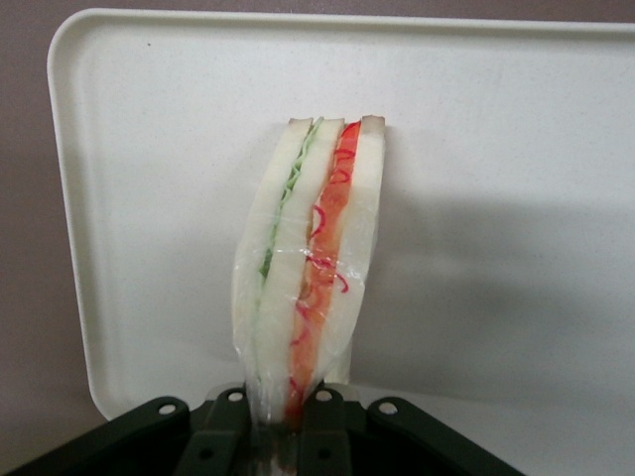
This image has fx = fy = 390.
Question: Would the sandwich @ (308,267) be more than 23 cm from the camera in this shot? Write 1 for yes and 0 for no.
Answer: 0

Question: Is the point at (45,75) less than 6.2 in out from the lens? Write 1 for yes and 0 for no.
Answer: 0

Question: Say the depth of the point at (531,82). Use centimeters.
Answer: 17.8

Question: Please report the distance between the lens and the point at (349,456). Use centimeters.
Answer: 8.6

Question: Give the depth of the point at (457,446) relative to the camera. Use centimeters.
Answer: 9.4

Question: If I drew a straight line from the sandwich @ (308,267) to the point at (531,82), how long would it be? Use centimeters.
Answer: 13.9

